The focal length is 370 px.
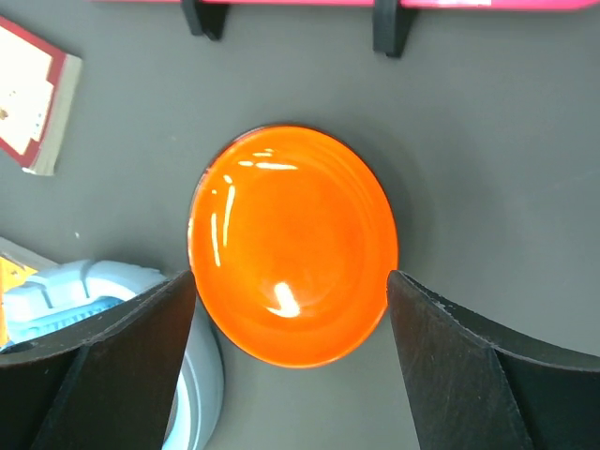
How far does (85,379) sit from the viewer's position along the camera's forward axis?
0.07 m

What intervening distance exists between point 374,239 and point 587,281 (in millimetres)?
105

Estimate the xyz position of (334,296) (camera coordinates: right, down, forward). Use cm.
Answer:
(2.1, 4.3, 23.0)

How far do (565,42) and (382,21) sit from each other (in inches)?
3.52

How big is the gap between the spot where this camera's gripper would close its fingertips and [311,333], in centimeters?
9.4

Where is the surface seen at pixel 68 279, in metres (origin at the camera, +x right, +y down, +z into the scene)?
(-0.172, 0.038, 0.270)

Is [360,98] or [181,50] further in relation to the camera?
[181,50]

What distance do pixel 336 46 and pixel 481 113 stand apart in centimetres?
10.0

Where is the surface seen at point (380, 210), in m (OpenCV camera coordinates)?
(0.044, -0.010, 0.204)

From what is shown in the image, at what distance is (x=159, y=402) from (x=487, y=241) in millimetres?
175

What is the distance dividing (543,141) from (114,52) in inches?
14.00

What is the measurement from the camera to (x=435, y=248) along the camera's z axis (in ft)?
0.69

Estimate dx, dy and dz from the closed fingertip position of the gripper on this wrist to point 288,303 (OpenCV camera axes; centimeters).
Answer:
(-0.4, 3.0, 9.6)

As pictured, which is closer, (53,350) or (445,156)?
(53,350)

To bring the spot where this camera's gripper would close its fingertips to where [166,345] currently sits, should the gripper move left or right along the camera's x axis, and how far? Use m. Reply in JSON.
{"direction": "left", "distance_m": 0.038}

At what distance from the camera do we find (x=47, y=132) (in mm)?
373

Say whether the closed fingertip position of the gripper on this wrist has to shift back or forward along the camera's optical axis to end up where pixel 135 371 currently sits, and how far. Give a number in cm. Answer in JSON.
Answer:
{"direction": "back", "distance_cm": 5.6}

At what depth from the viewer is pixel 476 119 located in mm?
198

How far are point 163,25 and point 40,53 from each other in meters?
0.17

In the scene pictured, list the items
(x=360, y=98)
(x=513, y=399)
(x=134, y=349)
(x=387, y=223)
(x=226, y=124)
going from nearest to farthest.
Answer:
(x=513, y=399) < (x=134, y=349) < (x=387, y=223) < (x=360, y=98) < (x=226, y=124)

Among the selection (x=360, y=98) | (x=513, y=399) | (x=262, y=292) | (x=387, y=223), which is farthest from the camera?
(x=262, y=292)

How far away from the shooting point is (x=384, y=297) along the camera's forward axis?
8.19 inches

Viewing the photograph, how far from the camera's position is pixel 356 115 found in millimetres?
230

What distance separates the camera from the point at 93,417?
0.242ft

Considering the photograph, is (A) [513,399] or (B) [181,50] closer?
(A) [513,399]

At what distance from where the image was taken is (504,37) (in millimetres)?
189

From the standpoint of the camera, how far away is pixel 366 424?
237mm
